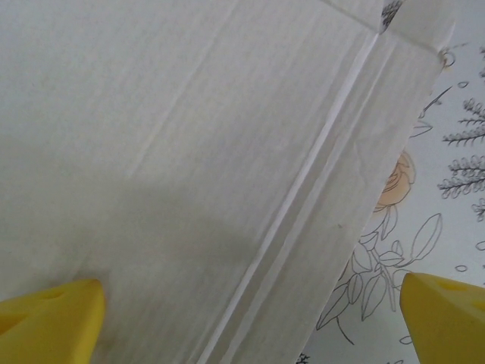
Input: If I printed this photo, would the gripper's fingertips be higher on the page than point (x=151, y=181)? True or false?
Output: false
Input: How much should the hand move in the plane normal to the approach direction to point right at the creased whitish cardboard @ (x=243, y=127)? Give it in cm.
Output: left by 0.3cm, up by 4.2cm
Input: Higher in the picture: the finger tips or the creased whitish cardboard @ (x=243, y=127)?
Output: the creased whitish cardboard @ (x=243, y=127)
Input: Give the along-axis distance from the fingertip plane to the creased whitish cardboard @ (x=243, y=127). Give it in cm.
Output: about 3.9cm
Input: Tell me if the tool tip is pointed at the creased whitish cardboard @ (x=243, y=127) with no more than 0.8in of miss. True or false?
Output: false
